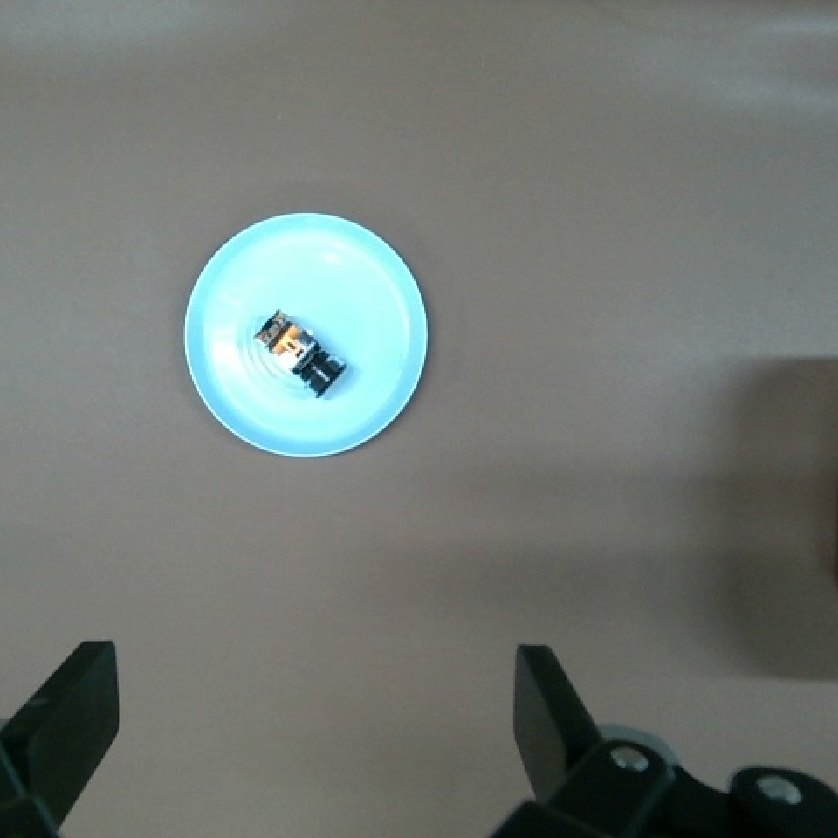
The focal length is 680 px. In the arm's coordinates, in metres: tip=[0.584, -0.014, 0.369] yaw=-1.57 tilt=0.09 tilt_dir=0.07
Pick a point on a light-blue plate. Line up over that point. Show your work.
Light-blue plate: at (311, 266)
Spot straight below the gripper: (349, 506)
Error right in the picture ≈ -0.027 m
Error up in the picture ≈ 0.190 m
Picture right, in the arm's axes = (cos(yaw), sin(yaw)) = (cos(-1.57), sin(-1.57)) = (0.001, -1.000)
Picture up, in the arm's axes = (-sin(yaw), cos(yaw)) = (1.000, 0.001)
Move = error right × picture right + error up × picture up = -0.027 × (0.001, -1.000) + 0.190 × (1.000, 0.001) = (0.190, 0.027) m
New position = tip + move = (0.584, -0.014) + (0.190, 0.027) = (0.774, 0.013) m
Length of the move = √(0.190² + 0.027²) = 0.192 m
Lined up before the move (within 0.02 m)? 0.192 ≥ 0.02, so no
